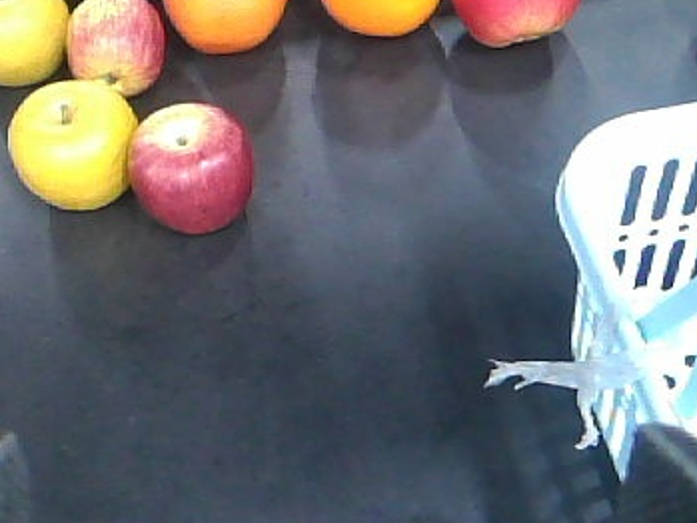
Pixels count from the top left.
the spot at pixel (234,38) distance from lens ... 698 millimeters
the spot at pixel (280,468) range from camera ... 530 millimeters
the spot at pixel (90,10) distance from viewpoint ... 669 millimeters
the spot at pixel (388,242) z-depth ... 618 millimeters
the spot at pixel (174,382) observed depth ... 563 millimeters
